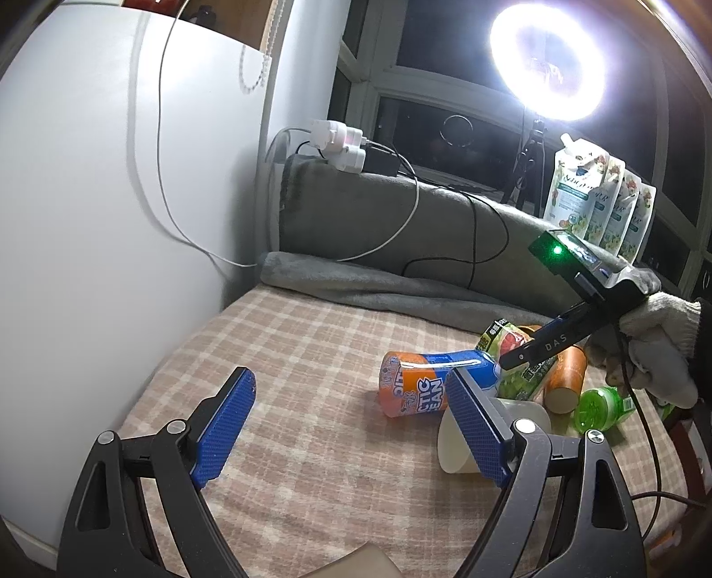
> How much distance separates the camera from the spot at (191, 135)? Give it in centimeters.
approx. 24.4 centimeters
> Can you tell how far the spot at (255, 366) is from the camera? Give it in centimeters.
approx. 27.6 centimeters
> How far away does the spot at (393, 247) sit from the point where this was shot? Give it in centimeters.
approx. 42.4 centimeters
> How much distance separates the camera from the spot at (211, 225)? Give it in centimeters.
approx. 34.7 centimeters
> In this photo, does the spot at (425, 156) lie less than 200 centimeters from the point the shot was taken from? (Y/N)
Y
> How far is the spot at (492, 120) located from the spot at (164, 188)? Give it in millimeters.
approx. 1144 millimeters
